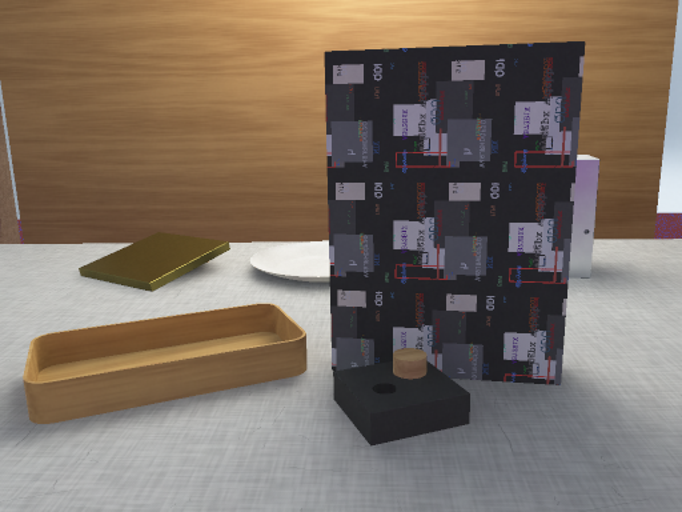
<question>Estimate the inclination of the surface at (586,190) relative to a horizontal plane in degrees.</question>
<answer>90</answer>
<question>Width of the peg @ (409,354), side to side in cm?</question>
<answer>2.4</answer>
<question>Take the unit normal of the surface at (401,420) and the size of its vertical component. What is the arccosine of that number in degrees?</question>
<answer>90</answer>
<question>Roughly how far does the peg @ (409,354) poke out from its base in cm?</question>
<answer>1.3</answer>
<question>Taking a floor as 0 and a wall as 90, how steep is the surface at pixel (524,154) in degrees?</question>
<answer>90</answer>
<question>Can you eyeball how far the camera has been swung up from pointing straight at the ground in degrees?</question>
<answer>77</answer>
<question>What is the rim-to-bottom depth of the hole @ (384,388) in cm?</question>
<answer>0.7</answer>
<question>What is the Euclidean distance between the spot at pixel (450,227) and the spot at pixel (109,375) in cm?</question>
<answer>26.5</answer>
